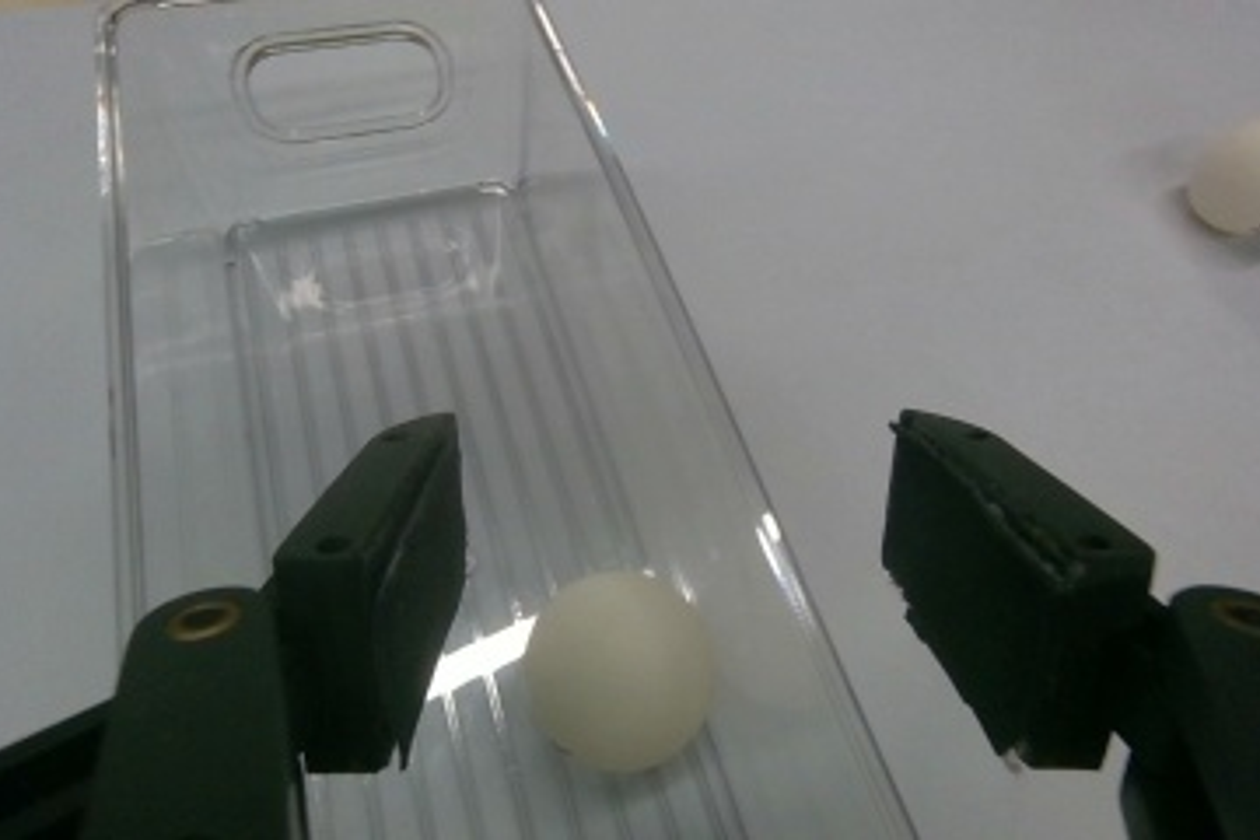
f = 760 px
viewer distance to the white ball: 0.145 m
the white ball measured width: 0.037 m
